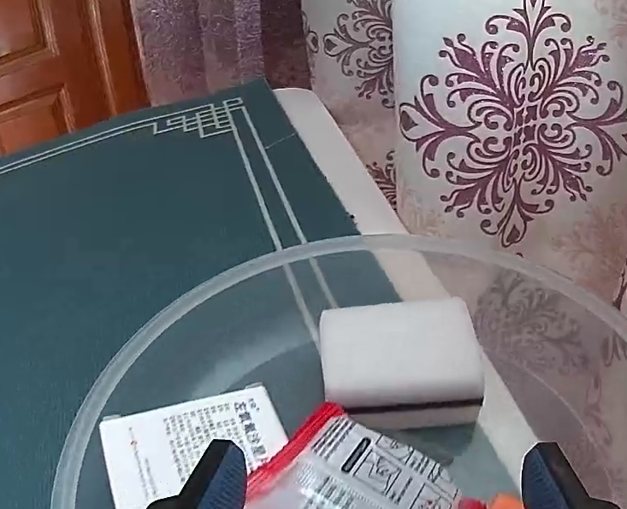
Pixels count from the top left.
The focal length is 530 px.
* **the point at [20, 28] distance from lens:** 80 centimetres.
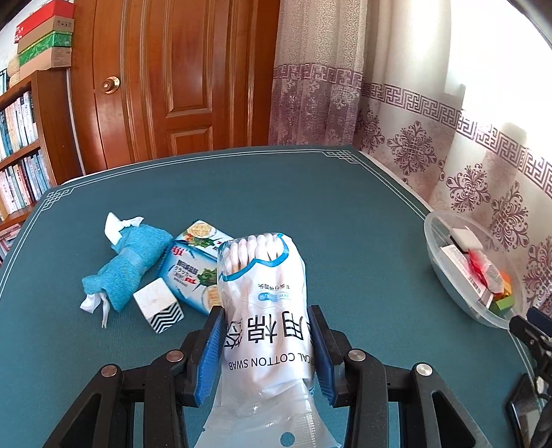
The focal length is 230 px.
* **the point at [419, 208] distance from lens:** 37 centimetres.
